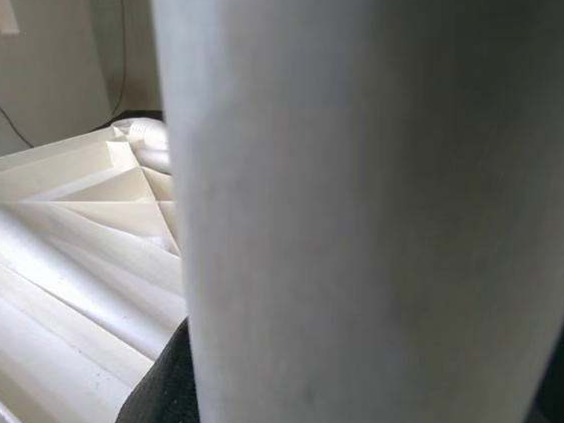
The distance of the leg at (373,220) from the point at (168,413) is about 0.043m.
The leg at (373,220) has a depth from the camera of 0.053m.
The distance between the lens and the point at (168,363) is 0.068m.
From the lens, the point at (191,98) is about 0.059m away.
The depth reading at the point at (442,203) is 0.052m.
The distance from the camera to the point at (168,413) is 0.061m.
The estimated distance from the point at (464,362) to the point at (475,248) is 0.018m.
